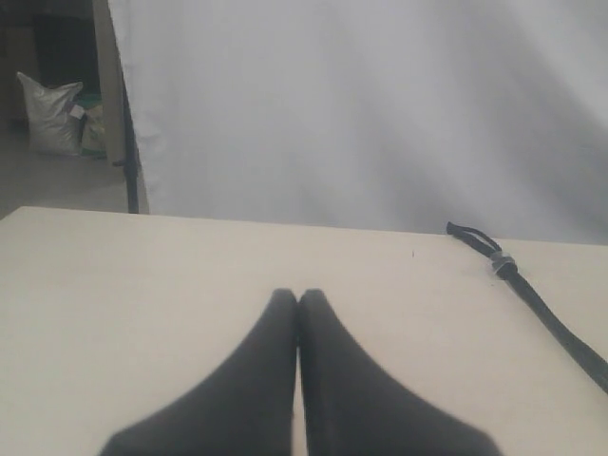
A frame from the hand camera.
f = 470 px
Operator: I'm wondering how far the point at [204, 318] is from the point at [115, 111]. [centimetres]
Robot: 66.6 centimetres
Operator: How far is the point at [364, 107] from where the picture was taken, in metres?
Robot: 0.956 metres
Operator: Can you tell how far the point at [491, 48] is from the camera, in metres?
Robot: 0.913 metres
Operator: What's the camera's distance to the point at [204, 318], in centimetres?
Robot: 48.9 centimetres
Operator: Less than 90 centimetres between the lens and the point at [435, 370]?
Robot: Yes
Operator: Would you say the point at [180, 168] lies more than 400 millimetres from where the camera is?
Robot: Yes
